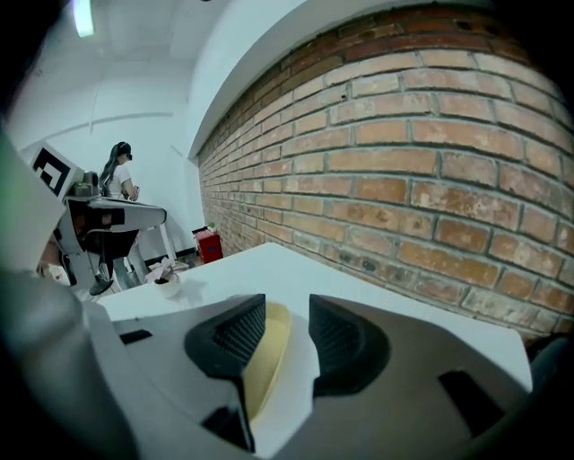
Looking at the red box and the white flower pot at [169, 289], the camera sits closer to the white flower pot.
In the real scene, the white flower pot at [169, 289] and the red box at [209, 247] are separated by 110 centimeters, point to point.
